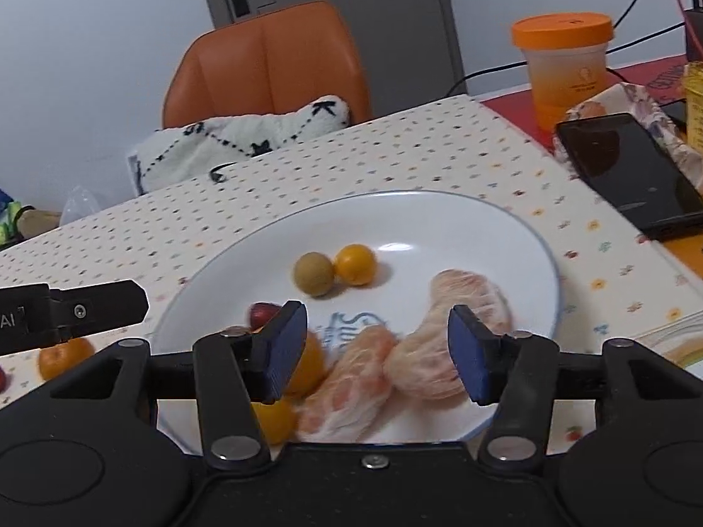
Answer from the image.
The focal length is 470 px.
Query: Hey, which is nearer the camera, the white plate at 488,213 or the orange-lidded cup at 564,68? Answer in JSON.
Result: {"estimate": "white plate"}
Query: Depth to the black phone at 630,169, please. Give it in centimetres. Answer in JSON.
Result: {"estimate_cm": 31.2}
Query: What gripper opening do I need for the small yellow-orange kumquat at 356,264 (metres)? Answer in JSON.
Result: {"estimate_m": 0.025}
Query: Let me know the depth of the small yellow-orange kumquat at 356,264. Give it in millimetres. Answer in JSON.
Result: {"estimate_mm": 275}
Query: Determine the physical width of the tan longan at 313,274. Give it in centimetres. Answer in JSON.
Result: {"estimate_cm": 2.6}
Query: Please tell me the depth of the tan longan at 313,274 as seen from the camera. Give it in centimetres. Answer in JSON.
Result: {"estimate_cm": 27.6}
